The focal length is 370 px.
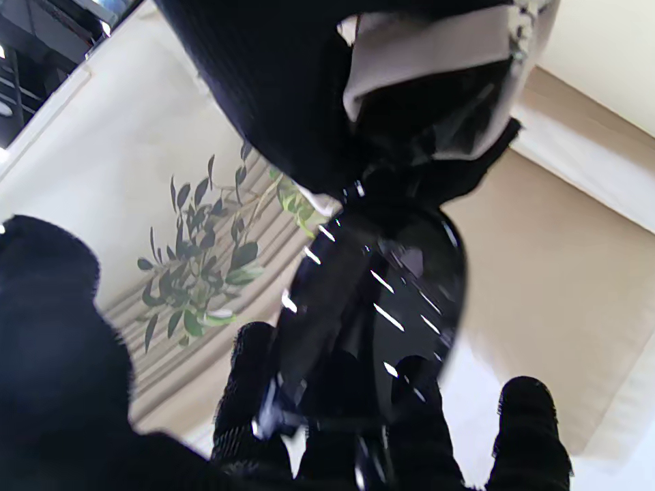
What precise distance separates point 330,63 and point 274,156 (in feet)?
0.118

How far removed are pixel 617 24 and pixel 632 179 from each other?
0.480 ft

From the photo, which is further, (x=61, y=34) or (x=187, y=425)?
(x=61, y=34)

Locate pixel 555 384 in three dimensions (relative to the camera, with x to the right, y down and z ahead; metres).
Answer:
(0.233, 0.141, 0.362)

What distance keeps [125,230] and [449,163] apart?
2.212 ft

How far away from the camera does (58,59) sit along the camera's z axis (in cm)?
367.0

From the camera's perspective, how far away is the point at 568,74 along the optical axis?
0.406 m

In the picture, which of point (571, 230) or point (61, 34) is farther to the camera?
point (61, 34)

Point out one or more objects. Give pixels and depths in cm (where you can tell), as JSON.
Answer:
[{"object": "pale pouch", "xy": [437, 67], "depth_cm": 9.8}, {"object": "dark glasses", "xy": [374, 301]}]

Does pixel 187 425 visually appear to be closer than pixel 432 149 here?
No

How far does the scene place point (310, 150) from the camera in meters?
0.126

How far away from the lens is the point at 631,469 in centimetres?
32.9

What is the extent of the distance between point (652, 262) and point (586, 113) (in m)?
0.176

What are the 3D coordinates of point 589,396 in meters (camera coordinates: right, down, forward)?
(0.257, 0.148, 0.345)

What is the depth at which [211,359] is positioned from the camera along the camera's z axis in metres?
0.546

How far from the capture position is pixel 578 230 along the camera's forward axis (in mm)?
383

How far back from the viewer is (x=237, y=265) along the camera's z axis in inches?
23.48

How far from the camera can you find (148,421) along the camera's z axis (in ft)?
1.753
